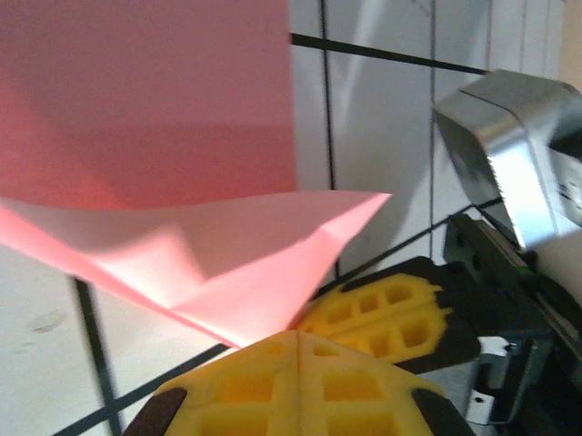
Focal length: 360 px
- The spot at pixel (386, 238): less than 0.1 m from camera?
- No.
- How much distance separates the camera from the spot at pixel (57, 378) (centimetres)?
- 8.5 cm.
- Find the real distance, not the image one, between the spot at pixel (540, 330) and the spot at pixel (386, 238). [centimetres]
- 9.4 cm.
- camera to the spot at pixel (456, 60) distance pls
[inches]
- 9.1 in.
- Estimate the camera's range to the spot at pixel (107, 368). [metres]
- 0.094 m.
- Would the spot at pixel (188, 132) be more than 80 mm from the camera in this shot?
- Yes.
